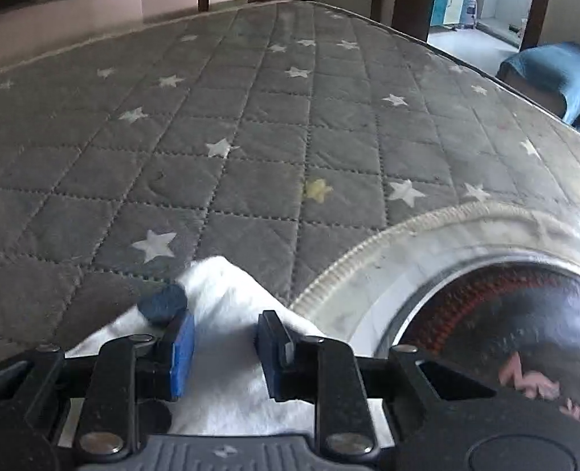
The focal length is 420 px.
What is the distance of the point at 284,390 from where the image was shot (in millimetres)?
97

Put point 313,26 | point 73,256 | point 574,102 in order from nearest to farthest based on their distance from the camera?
point 73,256 < point 313,26 < point 574,102

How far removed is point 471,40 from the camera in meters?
3.243

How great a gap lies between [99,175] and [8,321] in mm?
138

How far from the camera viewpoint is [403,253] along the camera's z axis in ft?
0.886

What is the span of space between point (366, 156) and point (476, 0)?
4.374 meters

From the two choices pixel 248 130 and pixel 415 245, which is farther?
pixel 248 130

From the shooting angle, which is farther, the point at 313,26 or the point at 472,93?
the point at 313,26

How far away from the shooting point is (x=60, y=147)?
0.319 meters

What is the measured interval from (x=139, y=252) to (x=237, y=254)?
0.060 metres

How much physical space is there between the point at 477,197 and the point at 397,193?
0.072 m

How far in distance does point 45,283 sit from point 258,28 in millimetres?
477

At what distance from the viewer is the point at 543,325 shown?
0.237 meters

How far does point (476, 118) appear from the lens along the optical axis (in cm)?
42.3

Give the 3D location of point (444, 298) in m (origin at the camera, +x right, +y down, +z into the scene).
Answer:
(0.095, 0.038, 0.246)

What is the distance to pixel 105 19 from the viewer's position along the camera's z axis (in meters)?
3.125

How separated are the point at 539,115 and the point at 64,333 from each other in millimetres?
555

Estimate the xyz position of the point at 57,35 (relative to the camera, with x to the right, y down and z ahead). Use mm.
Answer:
(-1899, -1696, 2885)

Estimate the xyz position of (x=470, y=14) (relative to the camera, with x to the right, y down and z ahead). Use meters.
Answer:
(1.892, -2.161, 3.588)

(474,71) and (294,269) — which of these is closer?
(294,269)

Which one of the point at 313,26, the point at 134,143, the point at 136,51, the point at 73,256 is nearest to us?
the point at 73,256

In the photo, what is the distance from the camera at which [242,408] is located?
0.450 feet

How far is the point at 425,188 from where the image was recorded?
32.3 cm
